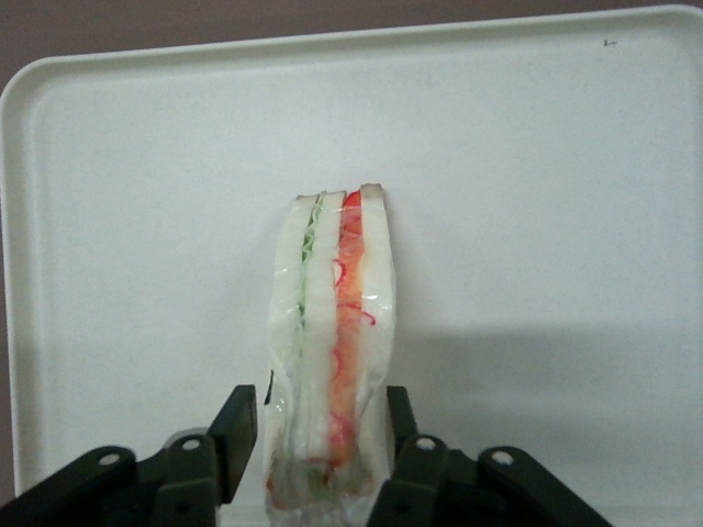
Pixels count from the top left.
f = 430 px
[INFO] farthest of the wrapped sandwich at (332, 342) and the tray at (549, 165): the tray
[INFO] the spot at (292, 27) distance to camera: 0.23 metres
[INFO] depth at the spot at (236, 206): 0.23 metres
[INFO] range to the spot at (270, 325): 0.16 metres
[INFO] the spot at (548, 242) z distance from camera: 0.22 metres
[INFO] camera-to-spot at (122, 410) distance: 0.24 metres
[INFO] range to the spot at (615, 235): 0.21 metres
